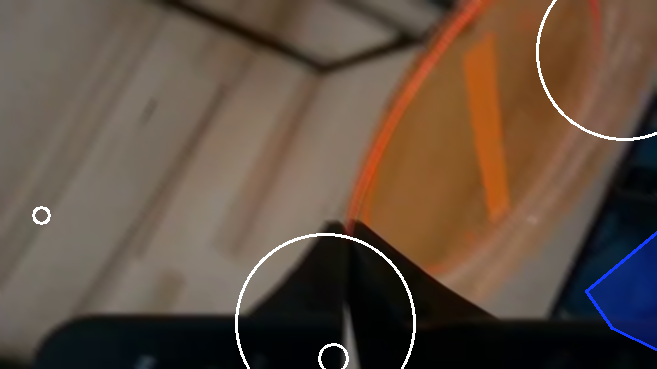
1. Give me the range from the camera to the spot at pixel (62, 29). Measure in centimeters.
26.1
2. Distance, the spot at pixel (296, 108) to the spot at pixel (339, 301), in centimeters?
28.7
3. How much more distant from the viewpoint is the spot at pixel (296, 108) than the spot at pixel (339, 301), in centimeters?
27.3
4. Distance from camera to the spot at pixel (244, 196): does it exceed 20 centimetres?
Yes
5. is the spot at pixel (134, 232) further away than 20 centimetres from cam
Yes
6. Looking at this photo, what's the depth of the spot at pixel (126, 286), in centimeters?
30.1
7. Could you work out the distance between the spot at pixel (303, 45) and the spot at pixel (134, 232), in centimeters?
20.6
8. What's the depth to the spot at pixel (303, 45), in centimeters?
33.1
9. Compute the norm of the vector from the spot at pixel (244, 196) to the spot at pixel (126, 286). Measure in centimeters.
11.6
